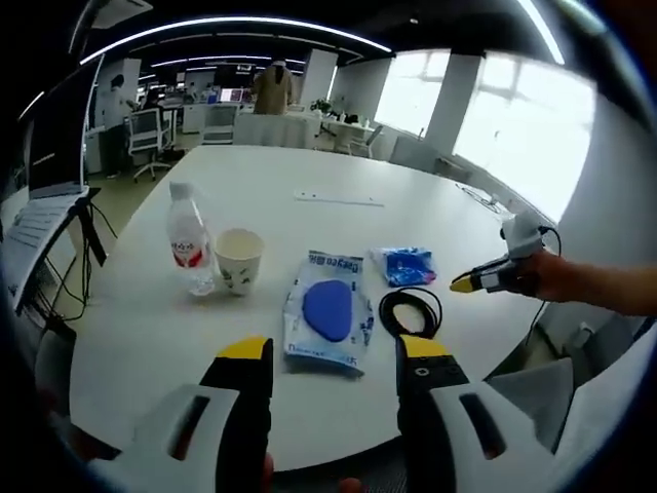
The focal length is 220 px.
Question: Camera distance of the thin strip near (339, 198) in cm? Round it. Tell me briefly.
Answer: The depth at the thin strip near (339, 198) is 66 cm.

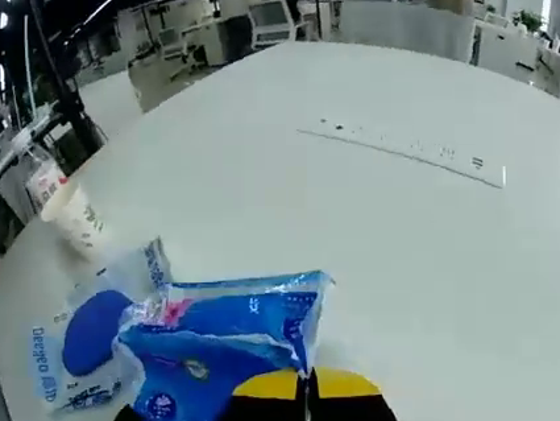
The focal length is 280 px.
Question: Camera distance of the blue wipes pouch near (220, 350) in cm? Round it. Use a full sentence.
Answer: The depth at the blue wipes pouch near (220, 350) is 13 cm.

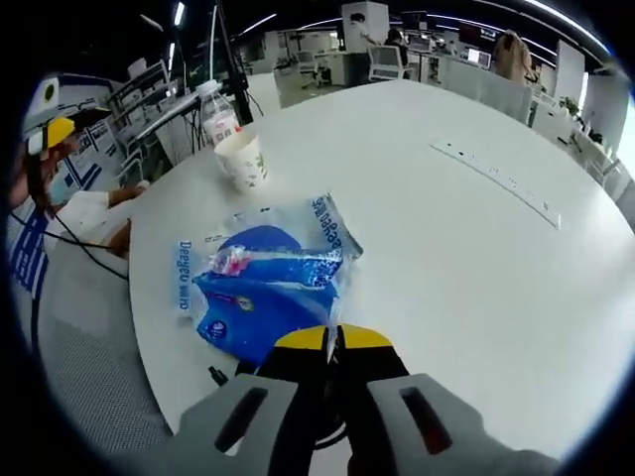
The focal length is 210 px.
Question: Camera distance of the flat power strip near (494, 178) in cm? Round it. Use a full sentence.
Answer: The depth at the flat power strip near (494, 178) is 27 cm.

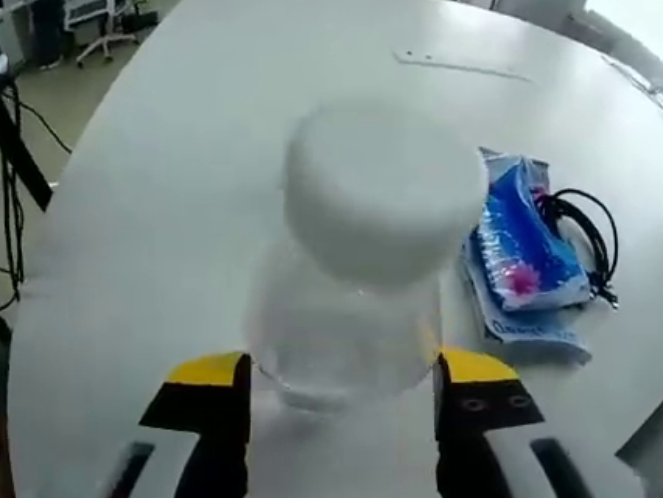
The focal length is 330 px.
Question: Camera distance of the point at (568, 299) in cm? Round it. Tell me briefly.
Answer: The depth at the point at (568, 299) is 20 cm.

